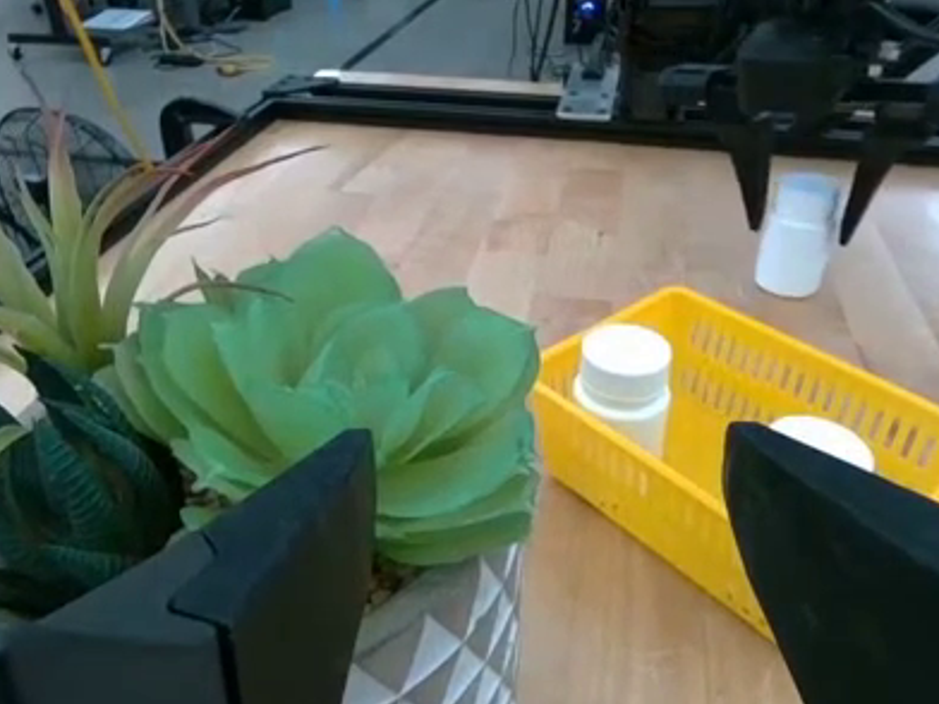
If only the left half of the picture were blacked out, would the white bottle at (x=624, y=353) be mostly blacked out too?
no
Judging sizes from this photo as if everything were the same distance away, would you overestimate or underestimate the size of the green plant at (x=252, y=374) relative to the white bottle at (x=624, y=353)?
overestimate
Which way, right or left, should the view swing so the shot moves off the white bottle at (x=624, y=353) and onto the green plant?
left
